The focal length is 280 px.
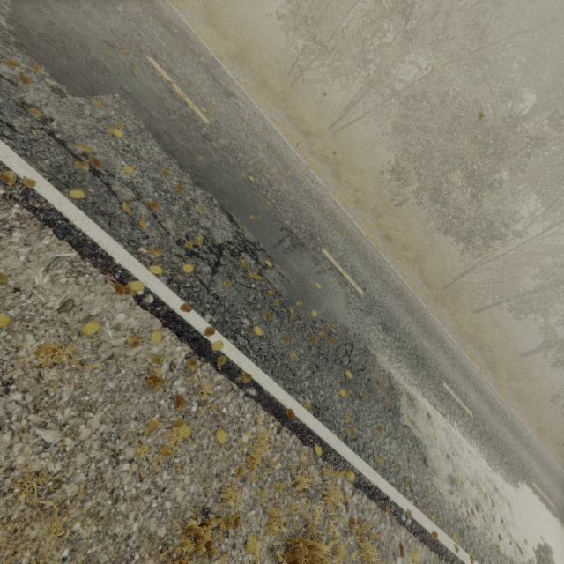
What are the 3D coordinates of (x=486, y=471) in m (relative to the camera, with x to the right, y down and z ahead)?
(4.87, 4.54, 6.73)

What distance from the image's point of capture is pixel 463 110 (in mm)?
12492

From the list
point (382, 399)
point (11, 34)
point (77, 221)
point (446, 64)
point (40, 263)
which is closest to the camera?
point (40, 263)

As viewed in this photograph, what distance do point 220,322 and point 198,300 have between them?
0.40 metres

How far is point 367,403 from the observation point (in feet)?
15.9

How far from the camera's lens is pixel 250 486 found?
9.87ft

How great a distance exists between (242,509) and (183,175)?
14.3 ft

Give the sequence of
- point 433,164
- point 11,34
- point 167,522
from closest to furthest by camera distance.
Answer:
point 167,522, point 11,34, point 433,164

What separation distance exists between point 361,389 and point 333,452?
1.31 meters

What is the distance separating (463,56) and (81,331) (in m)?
14.4

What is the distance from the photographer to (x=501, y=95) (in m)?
11.9

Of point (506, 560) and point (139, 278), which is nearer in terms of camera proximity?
point (139, 278)

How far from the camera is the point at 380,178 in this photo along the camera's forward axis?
15992mm

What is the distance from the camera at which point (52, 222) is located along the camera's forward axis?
283 cm

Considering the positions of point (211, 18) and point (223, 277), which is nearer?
point (223, 277)

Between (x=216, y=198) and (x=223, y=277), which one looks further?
(x=216, y=198)

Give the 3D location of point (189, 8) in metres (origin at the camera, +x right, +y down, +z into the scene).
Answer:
(-2.86, -8.51, 8.77)

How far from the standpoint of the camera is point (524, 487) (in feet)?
26.3

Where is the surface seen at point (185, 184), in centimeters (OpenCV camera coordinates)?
(-146, -148, 428)

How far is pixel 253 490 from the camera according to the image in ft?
9.86

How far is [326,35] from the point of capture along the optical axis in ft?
38.3

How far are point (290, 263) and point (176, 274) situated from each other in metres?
2.29

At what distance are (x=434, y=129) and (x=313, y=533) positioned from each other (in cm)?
1482
